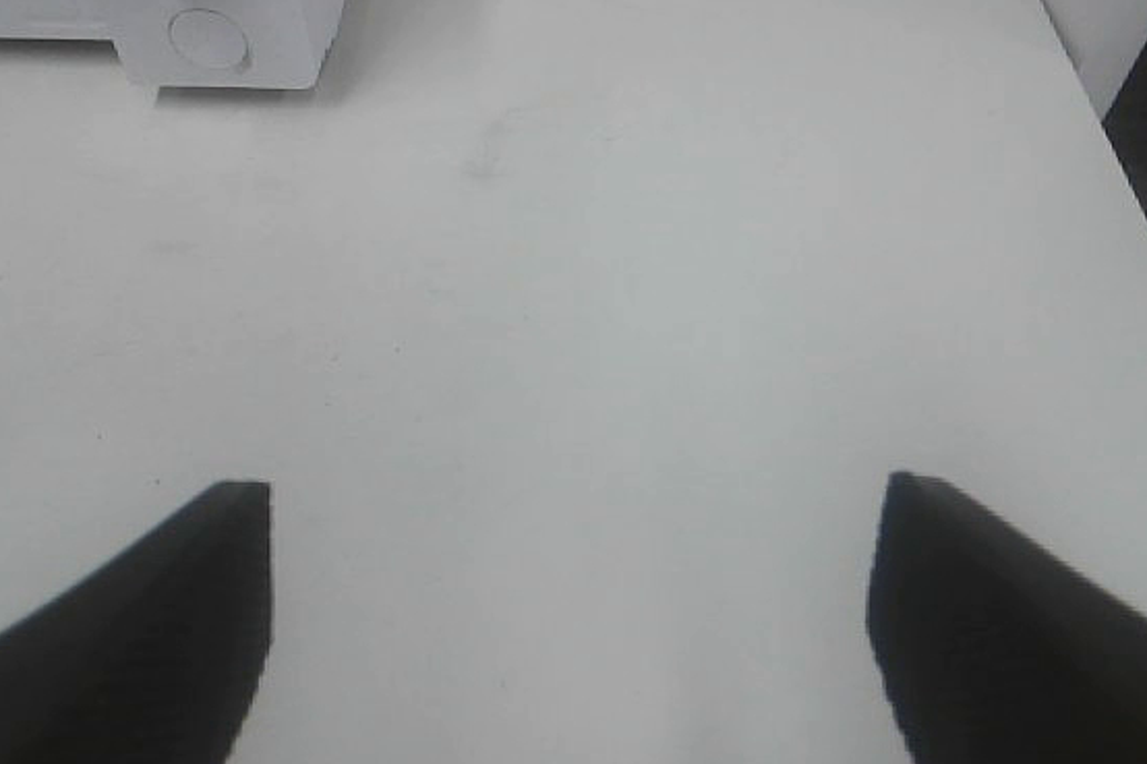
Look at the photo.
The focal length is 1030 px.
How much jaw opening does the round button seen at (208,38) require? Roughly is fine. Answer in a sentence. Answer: Side to side, the width of the round button seen at (208,38) is about 0.03 m.
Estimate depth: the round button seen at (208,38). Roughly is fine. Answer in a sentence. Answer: From the lens, the round button seen at (208,38) is about 0.49 m away.
